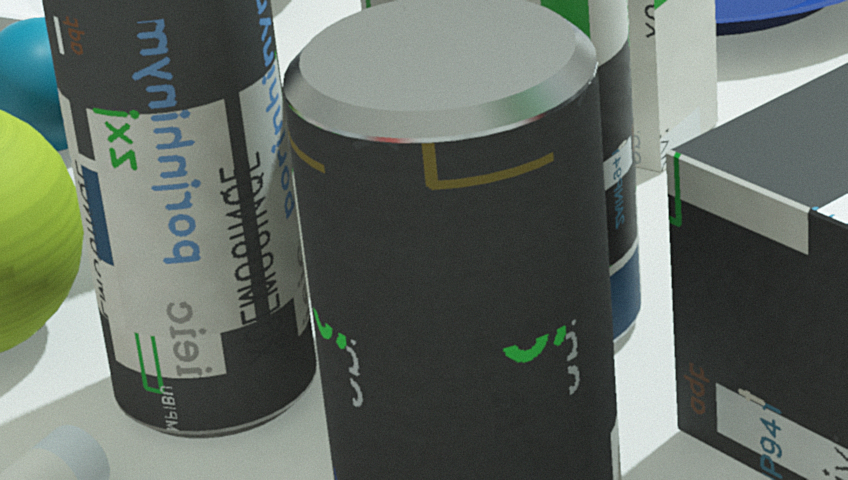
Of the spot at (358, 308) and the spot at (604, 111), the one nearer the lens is the spot at (358, 308).
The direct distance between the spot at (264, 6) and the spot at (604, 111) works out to 8.8 cm.
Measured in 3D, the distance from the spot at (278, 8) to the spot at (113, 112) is 28.9 cm.
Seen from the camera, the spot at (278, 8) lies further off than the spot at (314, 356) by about 22.5 cm.
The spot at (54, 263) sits 60.6 cm from the camera.
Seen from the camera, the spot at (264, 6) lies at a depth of 54.5 cm.
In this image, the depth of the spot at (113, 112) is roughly 53.7 cm.
